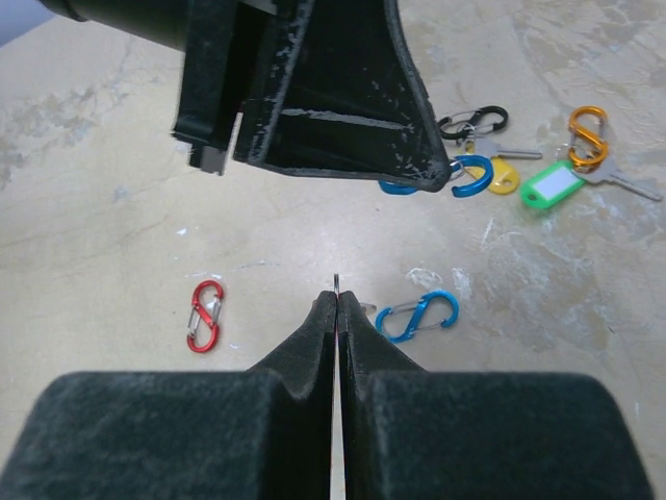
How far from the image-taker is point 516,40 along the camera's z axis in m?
0.320

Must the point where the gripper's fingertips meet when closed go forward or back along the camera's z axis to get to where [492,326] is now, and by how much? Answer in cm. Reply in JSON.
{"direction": "forward", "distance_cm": 9.0}

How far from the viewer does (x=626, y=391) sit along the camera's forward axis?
0.210 metres

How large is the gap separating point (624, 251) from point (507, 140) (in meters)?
0.105

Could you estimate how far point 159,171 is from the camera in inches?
14.09

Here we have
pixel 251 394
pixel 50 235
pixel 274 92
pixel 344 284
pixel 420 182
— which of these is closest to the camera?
pixel 251 394

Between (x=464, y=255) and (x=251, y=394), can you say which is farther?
(x=464, y=255)

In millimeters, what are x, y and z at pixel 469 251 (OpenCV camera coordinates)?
(83, -3, 261)

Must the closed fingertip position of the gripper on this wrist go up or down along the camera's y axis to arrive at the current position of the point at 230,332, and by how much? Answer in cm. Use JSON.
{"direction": "down", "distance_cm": 3.7}

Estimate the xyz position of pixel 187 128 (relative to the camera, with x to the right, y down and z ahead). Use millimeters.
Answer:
(-41, -34, 109)

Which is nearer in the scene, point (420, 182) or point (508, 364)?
point (420, 182)

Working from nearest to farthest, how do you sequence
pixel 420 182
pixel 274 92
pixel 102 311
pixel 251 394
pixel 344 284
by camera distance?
pixel 251 394
pixel 274 92
pixel 420 182
pixel 344 284
pixel 102 311

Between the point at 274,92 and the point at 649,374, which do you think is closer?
the point at 274,92

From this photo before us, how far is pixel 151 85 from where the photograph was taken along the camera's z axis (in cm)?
41.0

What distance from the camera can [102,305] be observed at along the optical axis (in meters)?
0.315

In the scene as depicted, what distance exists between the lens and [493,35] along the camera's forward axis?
327 mm

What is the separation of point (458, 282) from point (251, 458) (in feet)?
0.783

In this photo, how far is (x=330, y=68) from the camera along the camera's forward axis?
0.127m

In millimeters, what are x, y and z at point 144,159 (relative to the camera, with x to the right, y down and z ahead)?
(-178, -87, 369)

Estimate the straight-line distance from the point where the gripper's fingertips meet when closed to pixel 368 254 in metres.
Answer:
0.130

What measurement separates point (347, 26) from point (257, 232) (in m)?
0.204

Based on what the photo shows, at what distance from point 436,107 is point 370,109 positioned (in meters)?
0.196

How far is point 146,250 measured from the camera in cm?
32.6

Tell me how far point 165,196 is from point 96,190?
79mm

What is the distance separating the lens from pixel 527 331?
0.234 meters

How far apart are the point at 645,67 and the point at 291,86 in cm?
28.9

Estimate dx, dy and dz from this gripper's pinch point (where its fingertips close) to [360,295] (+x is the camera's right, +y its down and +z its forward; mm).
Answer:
(15, 10, 118)
